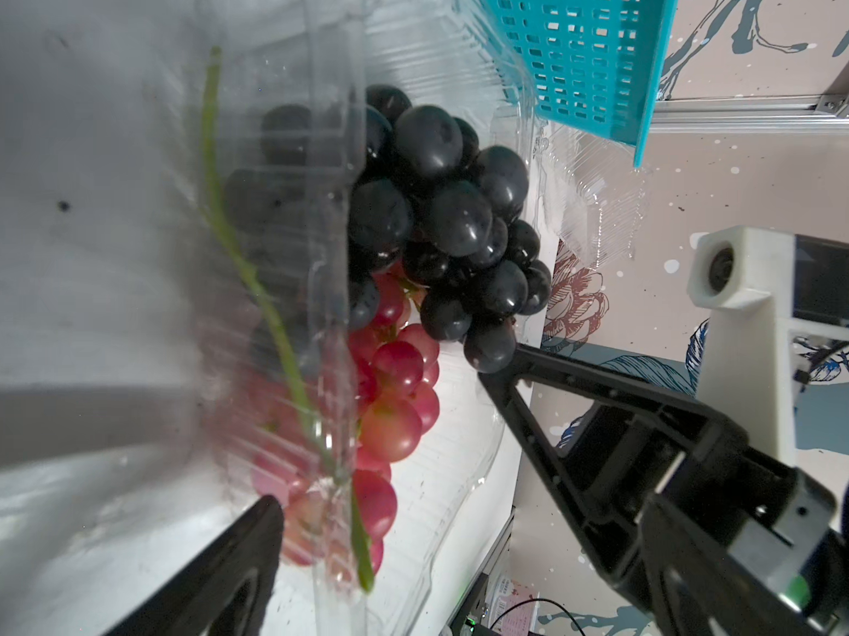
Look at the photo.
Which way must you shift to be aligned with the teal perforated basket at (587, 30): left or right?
right

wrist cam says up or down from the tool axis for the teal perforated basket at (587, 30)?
up

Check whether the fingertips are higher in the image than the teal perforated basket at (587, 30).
no

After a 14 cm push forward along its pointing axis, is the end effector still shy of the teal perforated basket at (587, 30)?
yes

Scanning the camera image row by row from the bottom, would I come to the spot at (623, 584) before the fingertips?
yes

